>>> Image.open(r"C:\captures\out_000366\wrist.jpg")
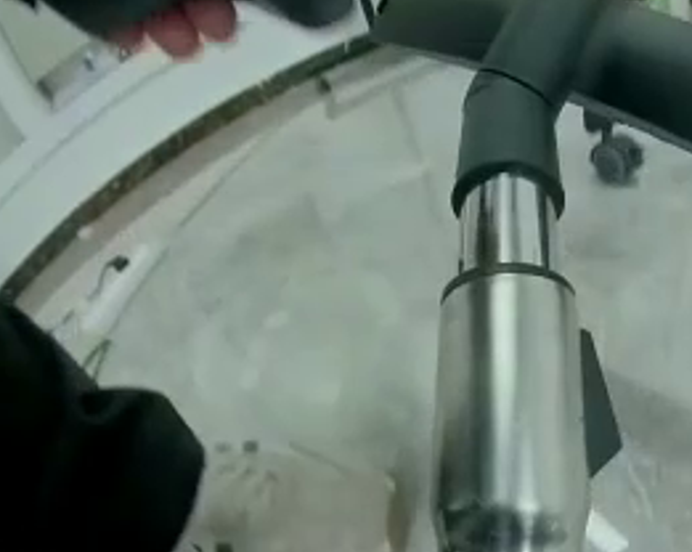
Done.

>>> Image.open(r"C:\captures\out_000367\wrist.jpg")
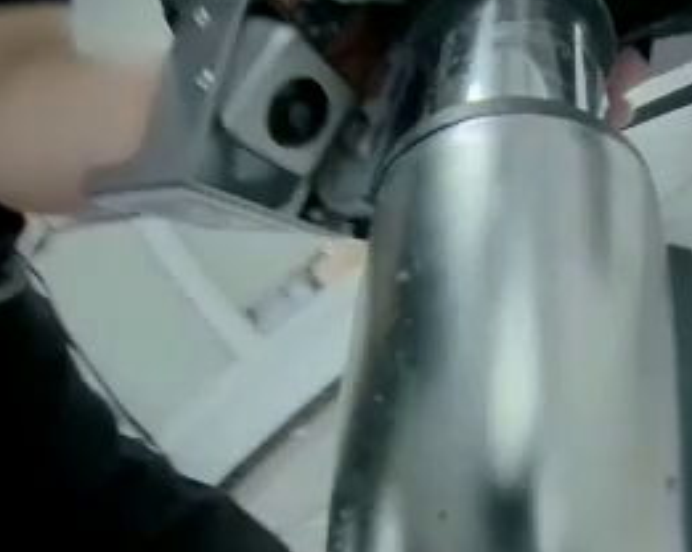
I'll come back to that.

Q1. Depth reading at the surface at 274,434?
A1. 180.8 cm.

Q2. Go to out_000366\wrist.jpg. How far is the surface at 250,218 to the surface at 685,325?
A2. 72.4 cm.

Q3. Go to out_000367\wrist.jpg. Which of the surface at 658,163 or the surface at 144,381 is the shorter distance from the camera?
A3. The surface at 658,163.

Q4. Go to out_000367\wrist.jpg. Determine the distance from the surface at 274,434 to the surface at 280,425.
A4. 5.0 cm.

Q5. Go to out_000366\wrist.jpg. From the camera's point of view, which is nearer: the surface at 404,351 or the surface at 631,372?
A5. The surface at 631,372.

